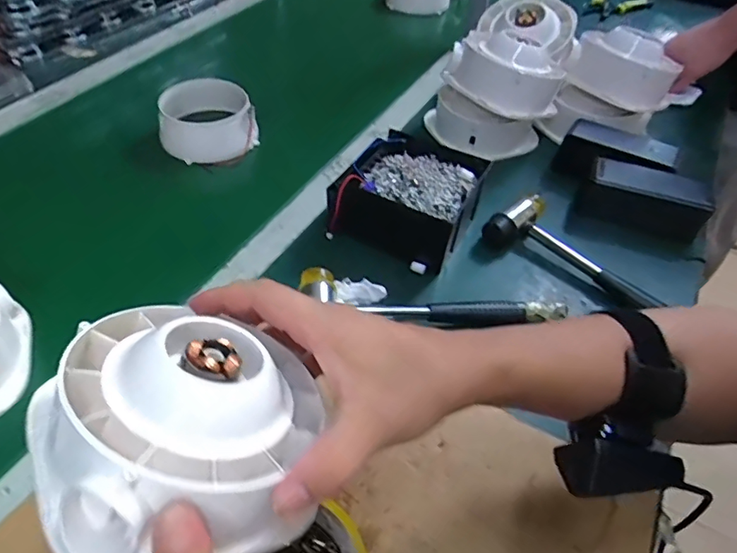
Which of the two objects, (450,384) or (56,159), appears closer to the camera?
(450,384)

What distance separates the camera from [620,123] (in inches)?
26.54

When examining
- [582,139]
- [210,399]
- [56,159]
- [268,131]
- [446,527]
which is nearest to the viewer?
[210,399]

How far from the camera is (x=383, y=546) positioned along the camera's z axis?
344mm

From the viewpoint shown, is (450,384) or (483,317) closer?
(450,384)

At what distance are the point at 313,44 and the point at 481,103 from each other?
0.615 m

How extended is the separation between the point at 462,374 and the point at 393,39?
0.995 m

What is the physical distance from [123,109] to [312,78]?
1.506ft

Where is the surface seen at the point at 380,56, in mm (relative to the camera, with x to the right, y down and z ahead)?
(24, -474, 1121)

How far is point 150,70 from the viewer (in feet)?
2.890

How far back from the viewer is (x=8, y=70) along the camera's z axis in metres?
0.726

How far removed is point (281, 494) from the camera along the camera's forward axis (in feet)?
0.701

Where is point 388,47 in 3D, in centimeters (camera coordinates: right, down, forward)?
(4.0, -48.7, 110.5)

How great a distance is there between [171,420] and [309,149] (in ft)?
3.558

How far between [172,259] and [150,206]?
112mm

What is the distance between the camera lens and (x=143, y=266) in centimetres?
90.8

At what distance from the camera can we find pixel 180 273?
3.176 feet

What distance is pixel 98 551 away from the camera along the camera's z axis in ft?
0.639

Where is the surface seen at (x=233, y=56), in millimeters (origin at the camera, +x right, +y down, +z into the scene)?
(-295, -474, 1102)

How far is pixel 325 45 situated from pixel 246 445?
3.500 ft

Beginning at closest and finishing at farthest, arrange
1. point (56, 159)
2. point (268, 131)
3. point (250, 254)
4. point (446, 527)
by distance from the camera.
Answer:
point (446, 527) → point (250, 254) → point (56, 159) → point (268, 131)

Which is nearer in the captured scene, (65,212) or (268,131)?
(65,212)

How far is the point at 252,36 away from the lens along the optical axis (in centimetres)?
108.8
